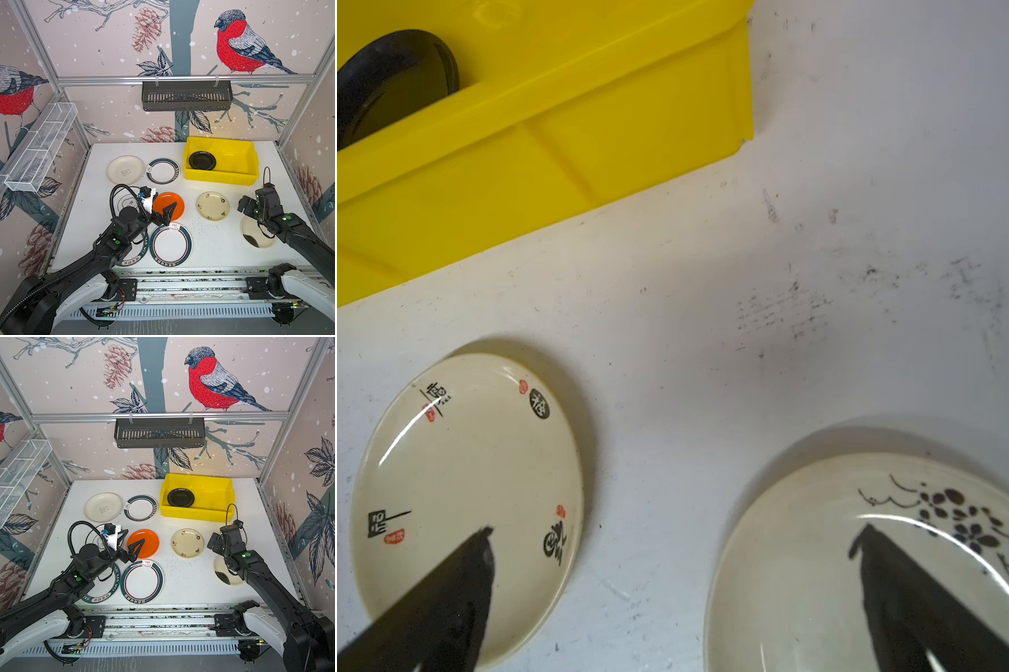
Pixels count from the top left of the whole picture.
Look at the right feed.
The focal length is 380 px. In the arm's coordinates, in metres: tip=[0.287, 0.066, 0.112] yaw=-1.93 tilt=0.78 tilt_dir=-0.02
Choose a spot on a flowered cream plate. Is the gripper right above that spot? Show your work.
Flowered cream plate: at (960, 529)
Spot straight below the gripper: (737, 496)
Gap right in the image ≈ 0.092 m
Gap up in the image ≈ -0.009 m
Image right, in the arm's axes = (cos(yaw), sin(yaw)) = (cos(-1.93), sin(-1.93)) = (-0.352, -0.936)
Image up, in the arm's axes = (-sin(yaw), cos(yaw)) = (0.936, -0.352)
Move = gap right × image right + gap up × image up = 0.092 × (-0.352, -0.936) + (-0.009) × (0.936, -0.352) = (-0.041, -0.083) m
New position = tip + move = (0.287, 0.066) + (-0.041, -0.083) = (0.246, -0.017) m
Length of the move = √((-0.041)² + (-0.083)²) = 0.093 m
Lined up (within 0.02 m)? 0.093 ≥ 0.02, so no
